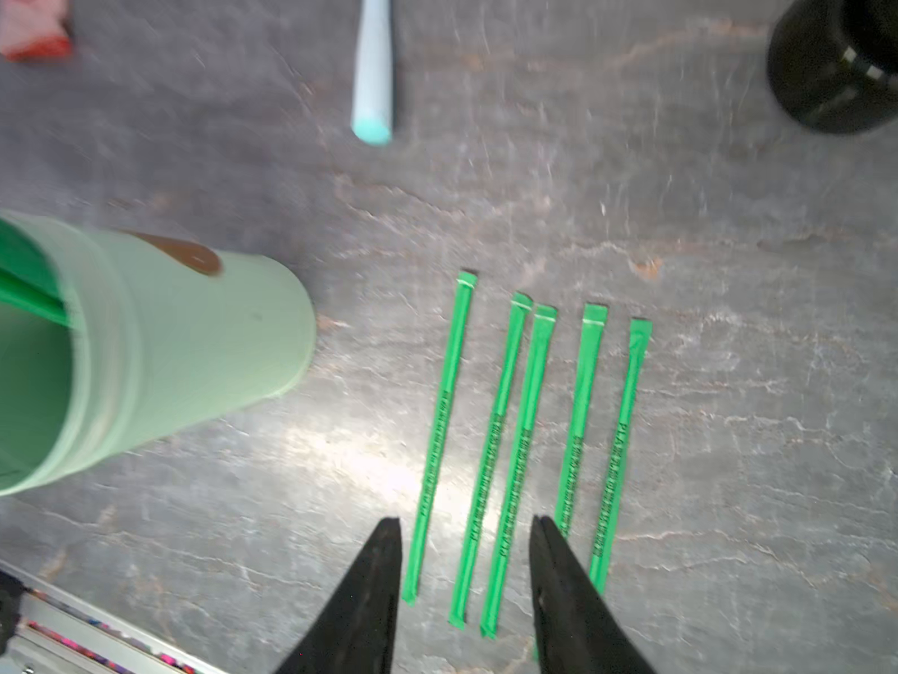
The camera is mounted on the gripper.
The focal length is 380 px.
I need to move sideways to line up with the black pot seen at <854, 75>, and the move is 20.3 cm to the right.
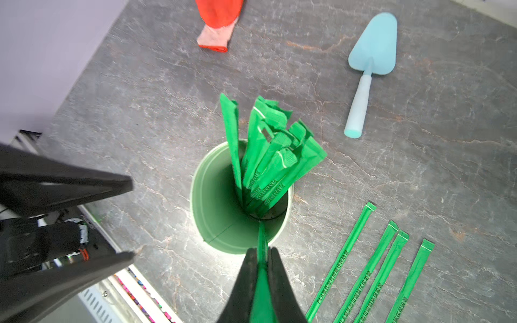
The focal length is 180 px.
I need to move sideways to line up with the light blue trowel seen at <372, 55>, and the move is 18.9 cm to the right.
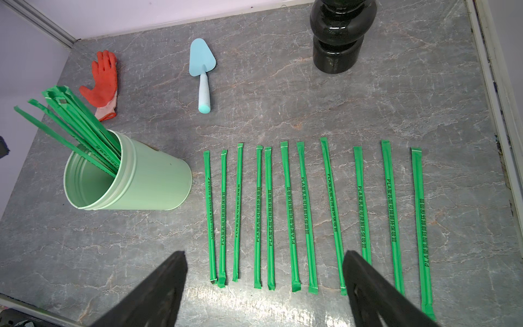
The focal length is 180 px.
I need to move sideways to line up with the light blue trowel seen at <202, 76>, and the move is 14.9 cm to the left.
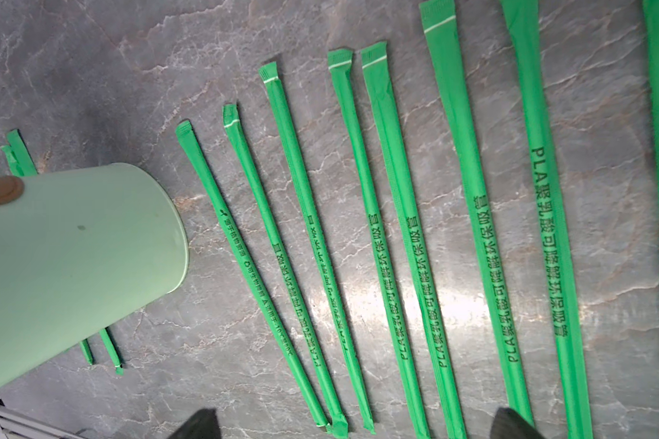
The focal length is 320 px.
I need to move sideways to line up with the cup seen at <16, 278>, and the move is 16.9 cm to the left.
